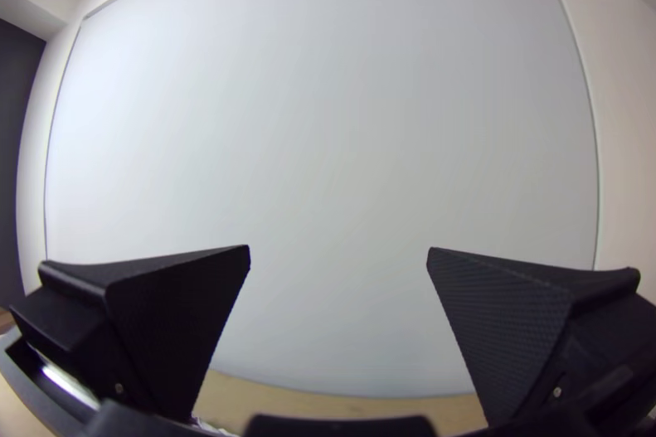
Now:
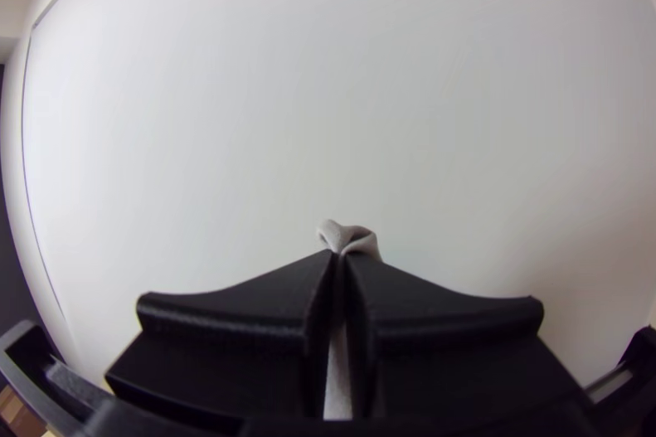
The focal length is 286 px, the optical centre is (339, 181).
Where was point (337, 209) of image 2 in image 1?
[285, 160]
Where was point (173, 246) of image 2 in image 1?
[172, 185]
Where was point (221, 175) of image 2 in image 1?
[218, 135]
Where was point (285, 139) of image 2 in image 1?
[262, 116]
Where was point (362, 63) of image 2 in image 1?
[314, 75]
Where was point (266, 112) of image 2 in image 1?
[254, 99]
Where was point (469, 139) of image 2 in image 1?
[375, 122]
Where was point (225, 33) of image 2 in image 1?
[238, 51]
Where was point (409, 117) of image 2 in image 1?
[337, 107]
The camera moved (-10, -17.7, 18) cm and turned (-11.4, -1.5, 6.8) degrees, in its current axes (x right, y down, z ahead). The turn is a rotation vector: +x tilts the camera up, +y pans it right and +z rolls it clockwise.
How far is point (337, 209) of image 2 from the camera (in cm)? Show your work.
Same point in image 1: (285, 160)
Lens distortion: small
Without the rotation = (285, 160) rotated by (11.4, 1.5, -6.8) degrees = (285, 108)
Disparity in y = 108 - 209 = -101 px
Pixels from centre = 108 - 181 = -73 px
Depth = (focal length * move down - pixels from centre * move ahead) / disparity = (286 * (-17.7) - (-73) * 18) / (-101) = (-5062.2 - (-1314)) / (-101) = -3748.2 / (-101) = 37.1 cm
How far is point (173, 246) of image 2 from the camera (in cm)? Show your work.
Same point in image 1: (172, 185)
Lens distortion: too large to triangulate
Depth by eye ≈ 42.4 cm
